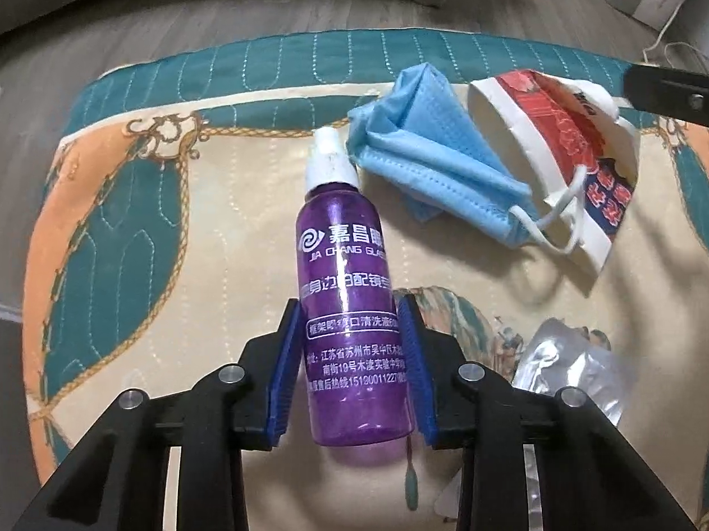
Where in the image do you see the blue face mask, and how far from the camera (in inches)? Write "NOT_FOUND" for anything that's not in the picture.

[437, 173], 5.1 inches

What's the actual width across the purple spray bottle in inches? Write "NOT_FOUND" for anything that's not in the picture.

1.1

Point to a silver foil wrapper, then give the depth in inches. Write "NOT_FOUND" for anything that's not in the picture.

[571, 364], 4.6 inches

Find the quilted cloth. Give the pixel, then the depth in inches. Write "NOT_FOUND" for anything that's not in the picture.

[128, 212], 5.8 inches

